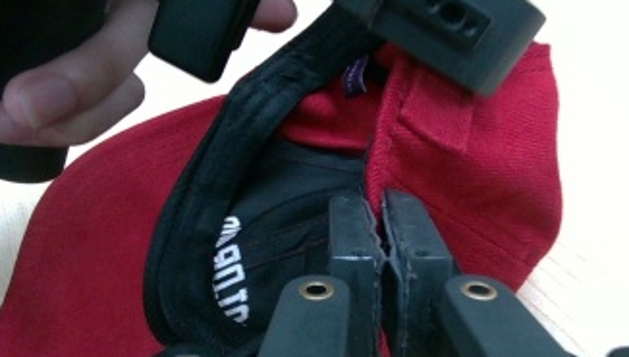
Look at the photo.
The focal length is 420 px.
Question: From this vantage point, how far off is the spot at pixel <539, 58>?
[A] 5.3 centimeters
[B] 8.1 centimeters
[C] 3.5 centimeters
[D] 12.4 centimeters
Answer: D

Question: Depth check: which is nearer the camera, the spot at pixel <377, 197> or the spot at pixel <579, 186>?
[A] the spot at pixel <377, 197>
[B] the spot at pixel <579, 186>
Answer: A

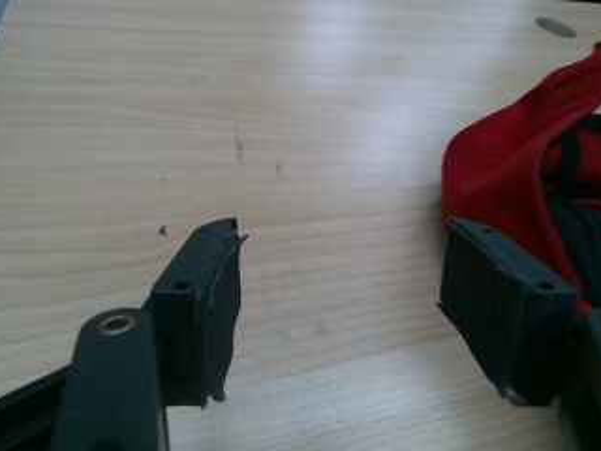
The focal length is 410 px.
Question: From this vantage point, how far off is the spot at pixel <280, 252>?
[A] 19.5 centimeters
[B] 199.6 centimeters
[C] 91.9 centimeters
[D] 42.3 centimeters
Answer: A

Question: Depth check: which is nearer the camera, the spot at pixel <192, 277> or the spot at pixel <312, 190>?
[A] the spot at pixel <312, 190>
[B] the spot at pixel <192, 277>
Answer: B

